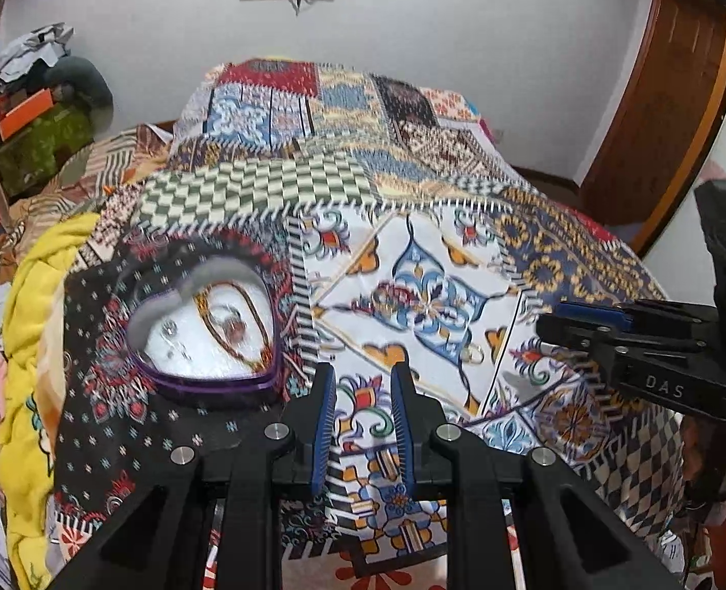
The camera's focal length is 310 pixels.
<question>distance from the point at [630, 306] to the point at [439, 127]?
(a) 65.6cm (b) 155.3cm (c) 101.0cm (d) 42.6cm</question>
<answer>(a) 65.6cm</answer>
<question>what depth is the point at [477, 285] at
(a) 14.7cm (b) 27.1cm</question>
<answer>(b) 27.1cm</answer>
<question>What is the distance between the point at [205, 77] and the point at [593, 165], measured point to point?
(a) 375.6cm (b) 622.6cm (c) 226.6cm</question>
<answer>(c) 226.6cm</answer>
